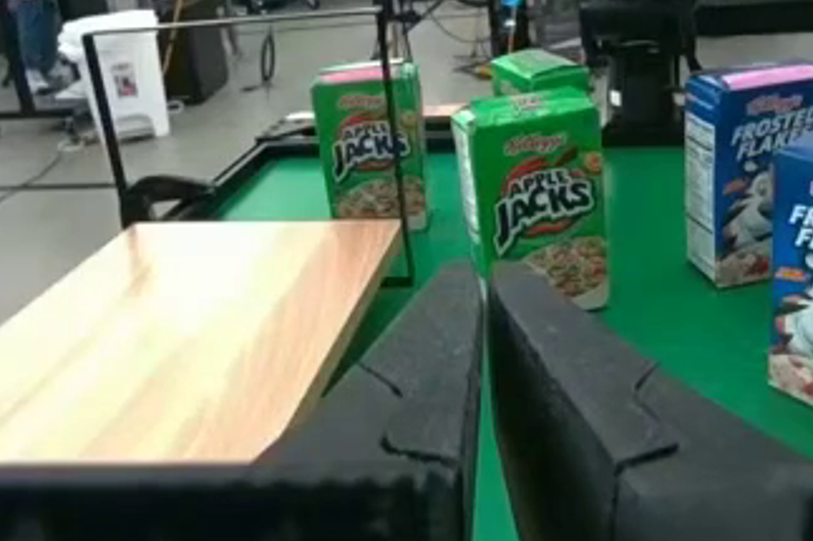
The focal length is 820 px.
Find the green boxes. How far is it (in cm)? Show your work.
Pixel: (532, 184)
Opposite edges: (463, 212), (605, 194)
Span in the image = √((605 - 463)² + (212 - 194)²) = 143 px
Real span ≈ 7.9 cm
Depth = focal length · real span / span in the image = 820 · 7.9 / 143 = 45.3 cm
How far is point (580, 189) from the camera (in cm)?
44.5
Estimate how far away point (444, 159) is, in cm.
74.2
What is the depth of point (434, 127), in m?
0.818
